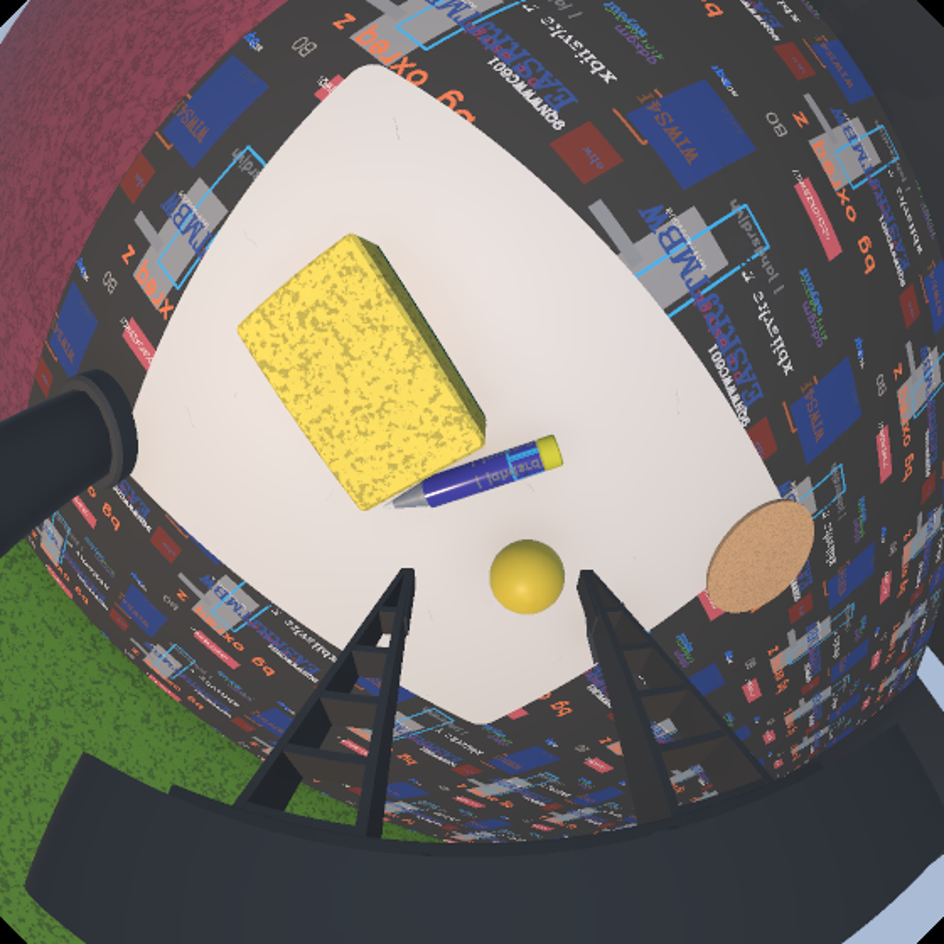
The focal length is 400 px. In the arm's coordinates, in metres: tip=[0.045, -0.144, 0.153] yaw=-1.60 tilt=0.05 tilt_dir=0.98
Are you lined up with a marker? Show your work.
Marker: pixel (482, 474)
Going straight down, the gripper lands at: (494, 466)
Offset right in the image: about -0.006 m
Offset up in the image: about -0.004 m
Image right, in the arm's axes = (cos(yaw), sin(yaw)) = (cos(-1.60), sin(-1.60)) = (-0.029, -1.000)
Image up, in the arm's axes = (-sin(yaw), cos(yaw)) = (1.000, -0.029)
Move = offset right * image right + offset up * image up = -0.006 * (-0.029, -1.000) + (-0.004) * (1.000, -0.029) = (-0.004, 0.006) m
New position = tip + move = (0.045, -0.144) + (-0.004, 0.006) = (0.041, -0.138) m
Length of the move = sqrt((-0.004)^2 + 0.006^2) = 0.007 m
Lined up (within 0.02 m)? 0.007 < 0.02, so yes
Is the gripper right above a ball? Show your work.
Ball: pixel (526, 577)
Going straight down, the gripper lands at: (494, 466)
Offset right in the image: about 0.020 m
Offset up in the image: about -0.051 m
Image right, in the arm's axes = (cos(yaw), sin(yaw)) = (cos(-1.60), sin(-1.60)) = (-0.029, -1.000)
Image up, in the arm's axes = (-sin(yaw), cos(yaw)) = (1.000, -0.029)
Move = offset right * image right + offset up * image up = 0.020 * (-0.029, -1.000) + (-0.051) * (1.000, -0.029) = (-0.052, -0.019) m
New position = tip + move = (0.045, -0.144) + (-0.052, -0.019) = (-0.007, -0.163) m
Length of the move = sqrt((-0.052)^2 + (-0.019)^2) = 0.055 m
Lined up (within 0.02 m)? 0.055 >= 0.02, so no
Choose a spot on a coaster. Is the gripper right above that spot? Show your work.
Coaster: pixel (761, 555)
Going straight down, the gripper lands at: (494, 466)
Offset right in the image: about 0.198 m
Offset up in the image: about -0.065 m
Image right, in the arm's axes = (cos(yaw), sin(yaw)) = (cos(-1.60), sin(-1.60)) = (-0.029, -1.000)
Image up, in the arm's axes = (-sin(yaw), cos(yaw)) = (1.000, -0.029)
Move = offset right * image right + offset up * image up = 0.198 * (-0.029, -1.000) + (-0.065) * (1.000, -0.029) = (-0.071, -0.196) m
New position = tip + move = (0.045, -0.144) + (-0.071, -0.196) = (-0.026, -0.340) m
Length of the move = sqrt((-0.071)^2 + (-0.196)^2) = 0.208 m
Lined up (within 0.02 m)? 0.208 >= 0.02, so no
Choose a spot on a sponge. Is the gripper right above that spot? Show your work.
Sponge: pixel (363, 373)
Going straight down, the gripper lands at: (494, 466)
Offset right in the image: about -0.057 m
Offset up in the image: about 0.049 m
Image right, in the arm's axes = (cos(yaw), sin(yaw)) = (cos(-1.60), sin(-1.60)) = (-0.029, -1.000)
Image up, in the arm's axes = (-sin(yaw), cos(yaw)) = (1.000, -0.029)
Move = offset right * image right + offset up * image up = -0.057 * (-0.029, -1.000) + 0.049 * (1.000, -0.029) = (0.051, 0.056) m
New position = tip + move = (0.045, -0.144) + (0.051, 0.056) = (0.096, -0.088) m
Length of the move = sqrt(0.051^2 + 0.056^2) = 0.076 m
Lined up (within 0.02 m)? 0.076 >= 0.02, so no
